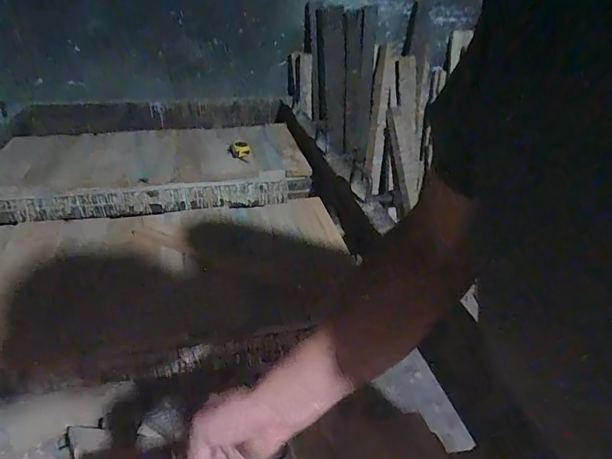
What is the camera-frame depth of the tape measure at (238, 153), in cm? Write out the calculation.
Edges: (228, 150), (251, 150)
Real span across the view ≈ 7.6 cm
Apparent span = 251 - 228 = 23 px
Focal length ≈ 400 px
Depth = focal length · real span / apparent span = 400 · 7.6 / 23 = 132.2 cm
